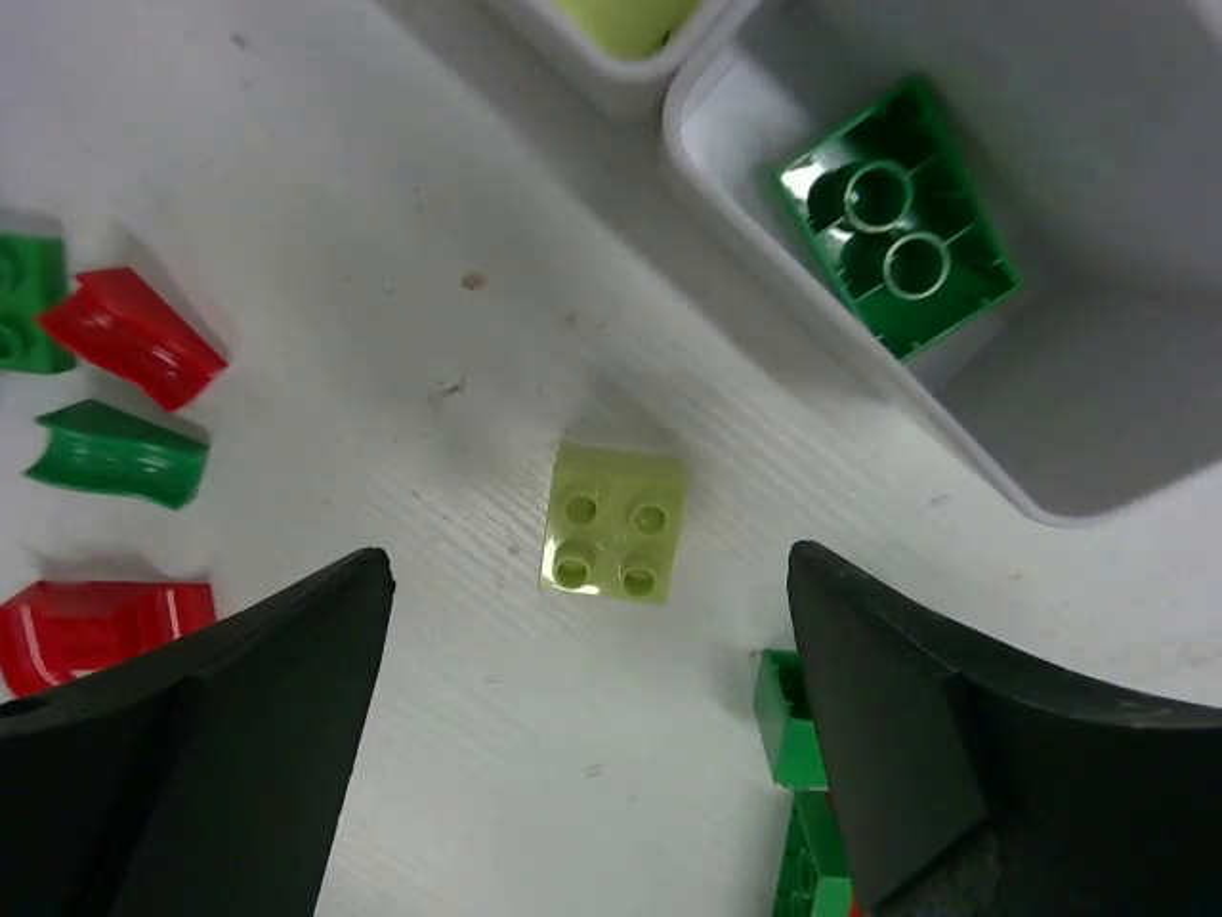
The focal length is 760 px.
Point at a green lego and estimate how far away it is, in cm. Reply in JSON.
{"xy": [617, 501], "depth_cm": 17.5}
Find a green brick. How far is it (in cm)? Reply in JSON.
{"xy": [783, 707], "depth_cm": 18.7}
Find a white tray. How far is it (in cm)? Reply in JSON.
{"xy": [1079, 392], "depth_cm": 14.1}
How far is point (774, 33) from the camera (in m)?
0.156
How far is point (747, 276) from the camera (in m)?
0.178
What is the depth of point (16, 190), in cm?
17.3
